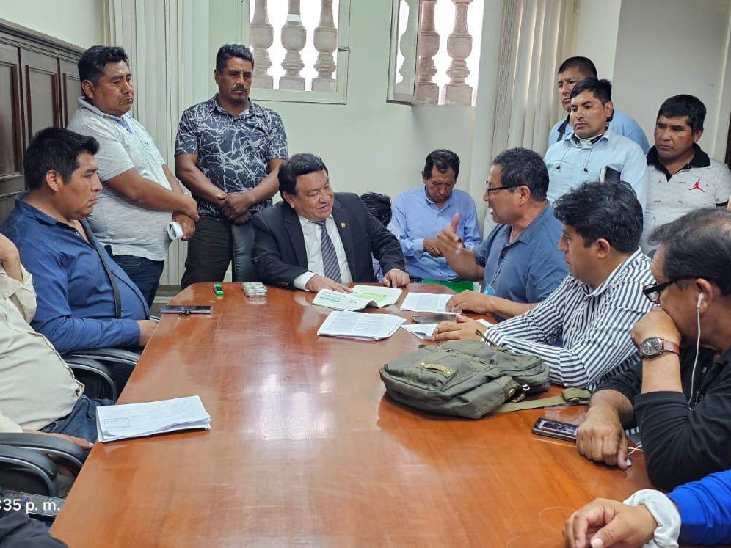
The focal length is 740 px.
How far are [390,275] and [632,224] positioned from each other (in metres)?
1.50

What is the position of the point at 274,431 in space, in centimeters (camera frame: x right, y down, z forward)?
(-22, 37, 174)

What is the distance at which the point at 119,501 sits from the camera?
1406 millimetres

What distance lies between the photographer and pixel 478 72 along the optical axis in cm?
548

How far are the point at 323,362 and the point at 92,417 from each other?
0.74m

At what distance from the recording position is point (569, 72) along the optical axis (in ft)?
14.5

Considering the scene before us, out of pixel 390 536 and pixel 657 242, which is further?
pixel 657 242

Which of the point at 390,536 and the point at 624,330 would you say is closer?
the point at 390,536

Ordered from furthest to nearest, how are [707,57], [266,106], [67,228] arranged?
[266,106]
[707,57]
[67,228]

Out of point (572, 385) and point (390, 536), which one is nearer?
point (390, 536)

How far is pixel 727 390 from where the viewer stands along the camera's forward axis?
1.53 meters

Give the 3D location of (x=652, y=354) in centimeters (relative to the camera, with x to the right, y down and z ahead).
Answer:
(64, 18, 166)

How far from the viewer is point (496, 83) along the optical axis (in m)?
5.27

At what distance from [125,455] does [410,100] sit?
14.6ft

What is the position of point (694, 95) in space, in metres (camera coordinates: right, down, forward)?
(2.14, -1.16, 4.84)

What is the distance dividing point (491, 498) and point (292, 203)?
2366mm

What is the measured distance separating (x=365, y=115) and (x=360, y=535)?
4.83 m

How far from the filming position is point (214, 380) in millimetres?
2073

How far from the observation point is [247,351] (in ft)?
7.75

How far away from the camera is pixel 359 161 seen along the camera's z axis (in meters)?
5.91

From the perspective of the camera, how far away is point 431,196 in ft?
15.8

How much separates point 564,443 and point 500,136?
3882 mm

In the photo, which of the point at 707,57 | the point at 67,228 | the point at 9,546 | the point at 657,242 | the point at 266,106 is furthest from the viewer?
the point at 266,106
